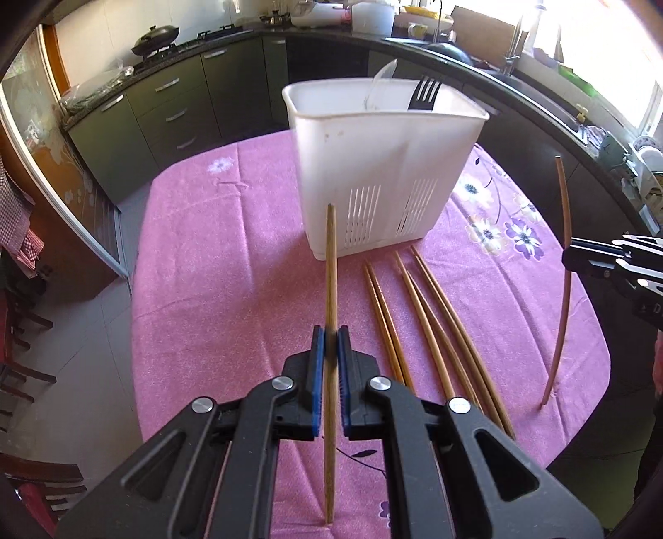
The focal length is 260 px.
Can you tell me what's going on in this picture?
A gripper holds a wooden chopstick over a pink flowered tablecloth in a kitchen, with more chopsticks and a white slotted container on the table.
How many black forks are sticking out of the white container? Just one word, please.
One
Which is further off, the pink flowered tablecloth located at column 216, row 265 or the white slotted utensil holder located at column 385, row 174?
The pink flowered tablecloth
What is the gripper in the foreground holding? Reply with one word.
Chopstick
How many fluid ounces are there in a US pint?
16 fluid ounces
